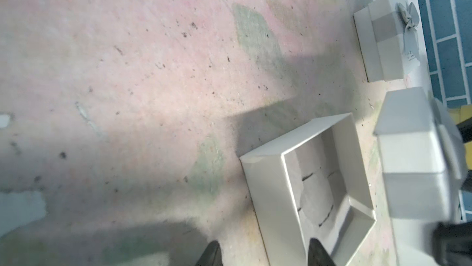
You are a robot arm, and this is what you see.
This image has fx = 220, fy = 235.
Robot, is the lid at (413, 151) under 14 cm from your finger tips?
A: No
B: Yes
B

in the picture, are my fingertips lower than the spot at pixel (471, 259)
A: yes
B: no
B

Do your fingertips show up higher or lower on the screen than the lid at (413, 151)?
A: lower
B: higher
A

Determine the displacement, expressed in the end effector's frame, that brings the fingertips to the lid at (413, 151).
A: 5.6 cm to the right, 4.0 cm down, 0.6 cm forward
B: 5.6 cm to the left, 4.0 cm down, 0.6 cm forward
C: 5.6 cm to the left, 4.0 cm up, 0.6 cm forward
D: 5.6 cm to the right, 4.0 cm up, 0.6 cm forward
D

